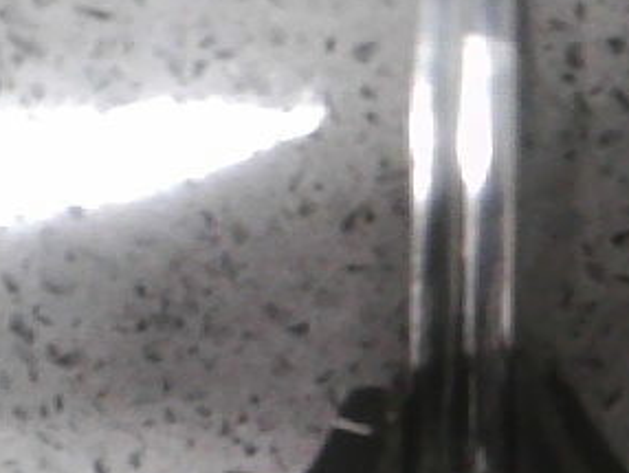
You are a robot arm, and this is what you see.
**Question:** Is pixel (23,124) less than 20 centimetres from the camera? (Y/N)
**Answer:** Y.

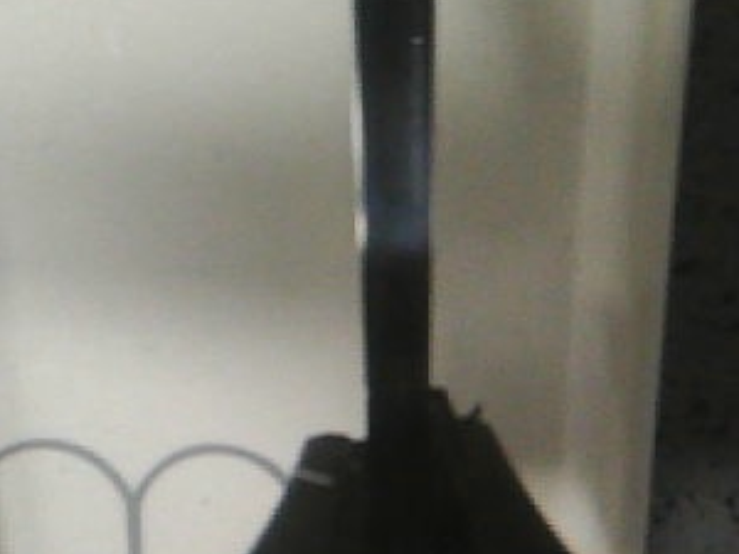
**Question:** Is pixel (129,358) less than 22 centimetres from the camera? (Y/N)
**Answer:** Y.

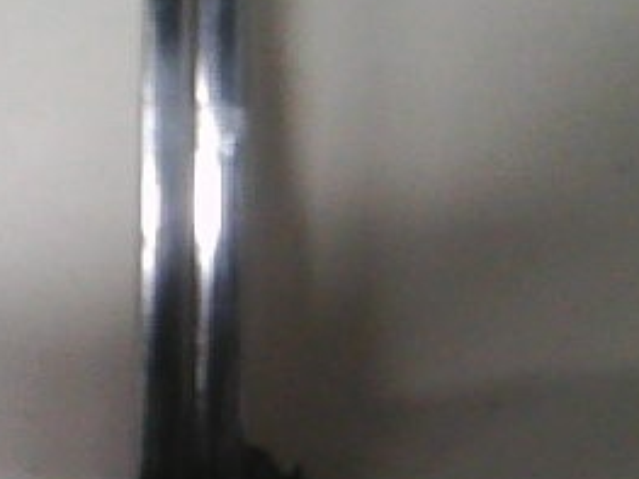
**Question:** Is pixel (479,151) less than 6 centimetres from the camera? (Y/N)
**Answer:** N.

